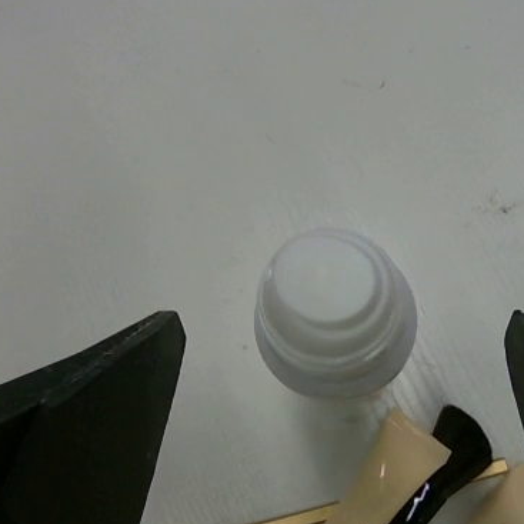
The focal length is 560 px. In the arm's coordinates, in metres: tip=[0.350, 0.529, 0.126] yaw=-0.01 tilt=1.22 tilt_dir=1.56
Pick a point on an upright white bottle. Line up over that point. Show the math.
Upright white bottle: at (337, 313)
Where the gripper would land: (340, 323)
Gap right in the picture: about 0.000 m
Gap up in the picture: about -0.007 m
Picture right, in the arm's axes = (cos(yaw), sin(yaw)) = (cos(-0.01), sin(-0.01)) = (1.000, -0.010)
Picture up, in the arm's axes = (-sin(yaw), cos(yaw)) = (0.010, 1.000)
Move = gap right * picture right + gap up * picture up = 0.000 * (1.000, -0.010) + (-0.007) * (0.010, 1.000) = (0.000, -0.007) m
Target = tip + move = (0.350, 0.529) + (0.000, -0.007) = (0.350, 0.522) m
Length of the move = sqrt(0.000^2 + (-0.007)^2) = 0.007 m
Lined up before moving (within 0.02 m)? 0.007 < 0.02, so yes
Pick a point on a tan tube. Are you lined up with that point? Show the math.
Tan tube: at (366, 504)
Where the gripper would land: (340, 323)
Gap right in the picture: about 0.008 m
Gap up in the picture: about -0.052 m
Picture right, in the arm's axes = (cos(yaw), sin(yaw)) = (cos(-0.01), sin(-0.01)) = (1.000, -0.010)
Picture up, in the arm's axes = (-sin(yaw), cos(yaw)) = (0.010, 1.000)
Move = gap right * picture right + gap up * picture up = 0.008 * (1.000, -0.010) + (-0.052) * (0.010, 1.000) = (0.007, -0.052) m
Target = tip + move = (0.350, 0.529) + (0.007, -0.052) = (0.357, 0.477) m
Length of the move = sqrt(0.007^2 + (-0.052)^2) = 0.052 m
Lined up (within 0.02 m)? 0.052 >= 0.02, so no
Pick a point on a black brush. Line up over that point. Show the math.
Black brush: at (446, 476)
Where the gripper would land: (340, 323)
Gap right in the picture: about 0.040 m
Gap up in the picture: about -0.041 m
Picture right, in the arm's axes = (cos(yaw), sin(yaw)) = (cos(-0.01), sin(-0.01)) = (1.000, -0.010)
Picture up, in the arm's axes = (-sin(yaw), cos(yaw)) = (0.010, 1.000)
Move = gap right * picture right + gap up * picture up = 0.040 * (1.000, -0.010) + (-0.041) * (0.010, 1.000) = (0.040, -0.041) m
Target = tip + move = (0.350, 0.529) + (0.040, -0.041) = (0.390, 0.488) m
Length of the move = sqrt(0.040^2 + (-0.041)^2) = 0.057 m
Lined up before moving (within 0.02 m)? 0.057 >= 0.02, so no
